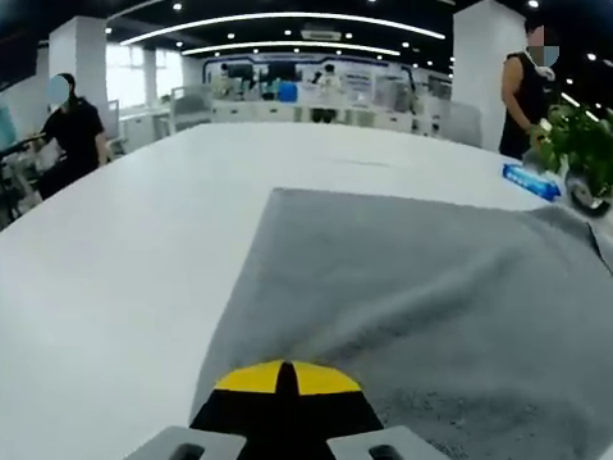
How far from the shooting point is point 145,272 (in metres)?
0.18

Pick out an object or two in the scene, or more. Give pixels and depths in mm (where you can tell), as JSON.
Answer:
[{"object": "white table", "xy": [118, 273], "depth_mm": 173}, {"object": "grey towel", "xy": [438, 312], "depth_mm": 158}, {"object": "potted plant", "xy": [584, 144]}, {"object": "blue packet", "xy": [531, 180]}]

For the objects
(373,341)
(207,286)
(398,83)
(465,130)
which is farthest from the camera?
(398,83)

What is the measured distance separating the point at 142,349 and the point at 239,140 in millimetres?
615

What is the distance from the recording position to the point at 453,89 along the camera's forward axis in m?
3.08

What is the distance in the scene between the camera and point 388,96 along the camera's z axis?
306.3 cm

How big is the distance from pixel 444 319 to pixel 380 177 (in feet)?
0.96

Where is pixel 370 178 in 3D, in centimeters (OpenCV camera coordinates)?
(9.7, -7.8, 39.9)

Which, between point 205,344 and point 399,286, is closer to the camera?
point 205,344

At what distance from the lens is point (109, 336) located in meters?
0.12

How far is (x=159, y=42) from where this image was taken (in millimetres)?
4241

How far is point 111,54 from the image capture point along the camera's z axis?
3120 mm

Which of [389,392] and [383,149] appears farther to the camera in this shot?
[383,149]

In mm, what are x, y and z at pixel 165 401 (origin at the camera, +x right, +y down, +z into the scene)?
(-64, 79, 95)

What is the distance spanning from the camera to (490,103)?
2.42 metres

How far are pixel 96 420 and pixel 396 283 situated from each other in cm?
20.1

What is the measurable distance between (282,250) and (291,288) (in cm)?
4.6

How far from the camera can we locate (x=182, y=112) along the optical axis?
2131mm
